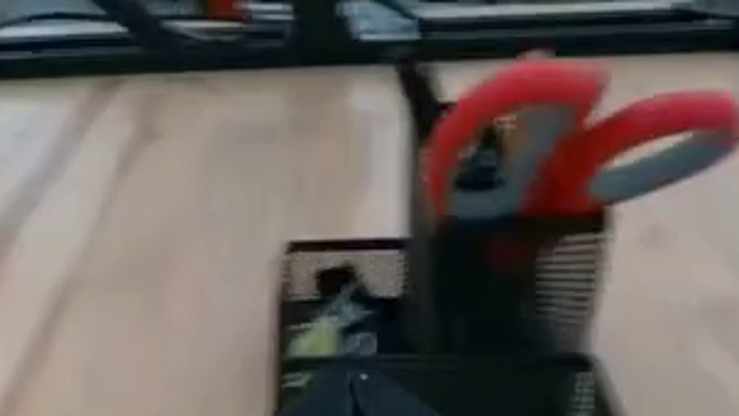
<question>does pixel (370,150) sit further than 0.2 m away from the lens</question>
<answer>Yep</answer>
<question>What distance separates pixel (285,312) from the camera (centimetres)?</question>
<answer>I'd estimate 32.5 cm.</answer>
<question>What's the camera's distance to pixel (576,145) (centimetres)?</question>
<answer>Estimated at 21.8 cm.</answer>
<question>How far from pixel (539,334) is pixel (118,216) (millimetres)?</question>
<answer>roughly 278 mm</answer>
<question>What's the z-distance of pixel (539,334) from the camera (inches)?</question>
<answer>It's about 10.3 in away.</answer>
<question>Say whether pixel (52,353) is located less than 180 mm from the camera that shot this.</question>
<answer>Nope</answer>
